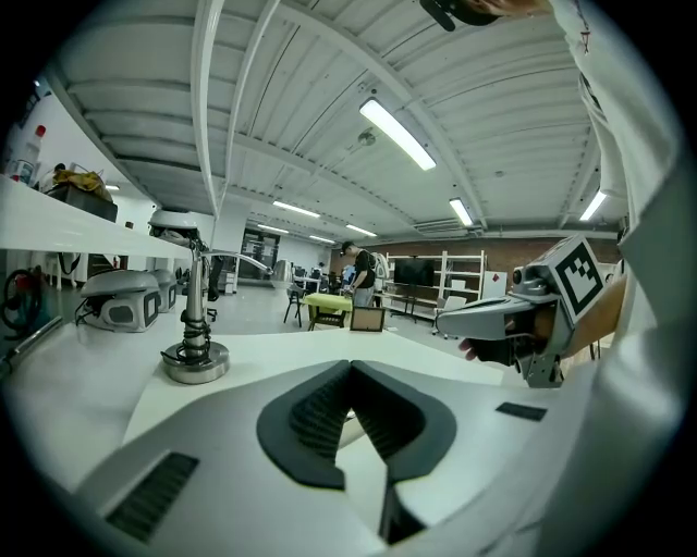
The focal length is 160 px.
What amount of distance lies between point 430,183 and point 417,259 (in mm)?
2243

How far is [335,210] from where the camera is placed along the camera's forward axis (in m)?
4.470

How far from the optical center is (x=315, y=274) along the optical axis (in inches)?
178.15

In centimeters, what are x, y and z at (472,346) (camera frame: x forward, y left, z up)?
(17.2, -16.0, -9.1)

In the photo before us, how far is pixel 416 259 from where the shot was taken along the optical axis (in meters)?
4.455

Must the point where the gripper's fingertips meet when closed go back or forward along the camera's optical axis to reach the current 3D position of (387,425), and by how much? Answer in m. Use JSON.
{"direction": "back", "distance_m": 0.052}

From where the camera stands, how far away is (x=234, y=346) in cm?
38.8

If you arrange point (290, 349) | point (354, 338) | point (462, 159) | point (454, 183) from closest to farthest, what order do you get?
1. point (290, 349)
2. point (354, 338)
3. point (462, 159)
4. point (454, 183)

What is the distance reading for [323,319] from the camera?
238.5 centimetres

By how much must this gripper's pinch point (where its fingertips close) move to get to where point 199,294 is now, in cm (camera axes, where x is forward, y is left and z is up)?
(15.6, 30.5, 1.7)

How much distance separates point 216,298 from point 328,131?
9.831 feet

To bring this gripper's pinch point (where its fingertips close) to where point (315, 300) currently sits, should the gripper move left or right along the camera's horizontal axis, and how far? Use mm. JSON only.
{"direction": "left", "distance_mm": 428}

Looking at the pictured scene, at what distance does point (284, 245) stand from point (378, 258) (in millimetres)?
3199

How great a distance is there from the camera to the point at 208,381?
0.746 feet

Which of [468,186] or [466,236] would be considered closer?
[468,186]

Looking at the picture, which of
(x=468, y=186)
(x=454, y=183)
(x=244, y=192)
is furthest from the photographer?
(x=244, y=192)

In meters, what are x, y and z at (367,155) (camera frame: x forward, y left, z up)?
(2.205, -0.314, 1.884)

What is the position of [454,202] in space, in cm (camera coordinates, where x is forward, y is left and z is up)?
(247.8, -190.4, 130.4)

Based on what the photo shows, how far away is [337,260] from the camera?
4.935m

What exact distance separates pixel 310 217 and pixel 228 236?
2.384 m

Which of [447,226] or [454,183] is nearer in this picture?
[454,183]

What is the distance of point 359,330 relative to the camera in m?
0.704

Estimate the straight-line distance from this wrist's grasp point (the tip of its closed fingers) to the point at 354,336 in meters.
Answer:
0.561

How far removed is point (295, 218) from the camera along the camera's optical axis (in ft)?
15.178

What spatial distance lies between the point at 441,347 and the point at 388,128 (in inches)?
124.89

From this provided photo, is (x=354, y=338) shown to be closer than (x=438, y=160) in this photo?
Yes

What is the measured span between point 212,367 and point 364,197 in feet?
11.768
